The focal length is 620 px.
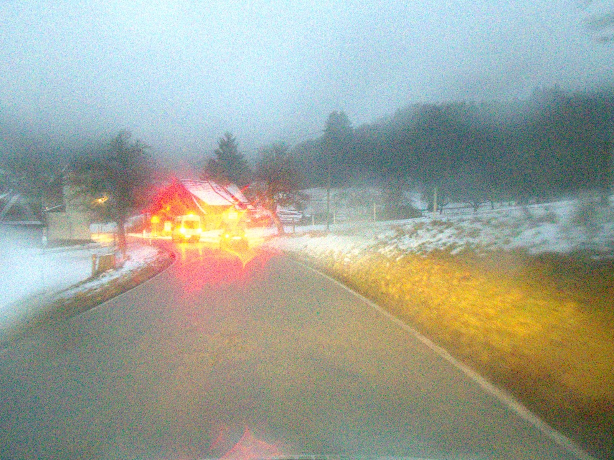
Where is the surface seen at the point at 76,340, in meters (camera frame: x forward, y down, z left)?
(8.54, 1.47, 3.20)

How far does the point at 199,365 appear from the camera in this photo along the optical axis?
6.88 meters

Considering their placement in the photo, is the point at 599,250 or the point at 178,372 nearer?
the point at 178,372

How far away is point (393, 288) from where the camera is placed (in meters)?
12.7

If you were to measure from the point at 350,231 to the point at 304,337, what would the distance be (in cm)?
1987

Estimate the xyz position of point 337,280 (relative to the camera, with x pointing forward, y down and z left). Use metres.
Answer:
(17.34, 1.34, -0.84)

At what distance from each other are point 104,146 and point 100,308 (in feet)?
164

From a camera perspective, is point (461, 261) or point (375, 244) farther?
point (375, 244)

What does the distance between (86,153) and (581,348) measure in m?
58.6

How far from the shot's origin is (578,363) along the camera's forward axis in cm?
580

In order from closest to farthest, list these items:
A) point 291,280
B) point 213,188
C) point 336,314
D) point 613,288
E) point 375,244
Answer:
1. point 613,288
2. point 336,314
3. point 291,280
4. point 375,244
5. point 213,188

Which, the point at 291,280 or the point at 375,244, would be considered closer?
the point at 291,280

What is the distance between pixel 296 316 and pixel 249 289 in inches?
189

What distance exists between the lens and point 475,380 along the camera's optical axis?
641 cm

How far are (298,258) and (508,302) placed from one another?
21.4 m

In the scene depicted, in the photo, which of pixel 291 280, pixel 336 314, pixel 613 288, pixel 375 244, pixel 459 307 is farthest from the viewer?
pixel 375 244

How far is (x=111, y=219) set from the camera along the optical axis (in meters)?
56.2

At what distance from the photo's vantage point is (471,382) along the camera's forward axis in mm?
6357

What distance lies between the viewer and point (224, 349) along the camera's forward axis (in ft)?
25.3

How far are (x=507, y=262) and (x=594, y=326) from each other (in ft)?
10.4

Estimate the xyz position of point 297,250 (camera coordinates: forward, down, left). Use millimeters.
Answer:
(31550, 1006, 463)

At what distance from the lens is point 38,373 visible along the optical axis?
6625 millimetres

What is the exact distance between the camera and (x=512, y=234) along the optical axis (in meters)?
11.6
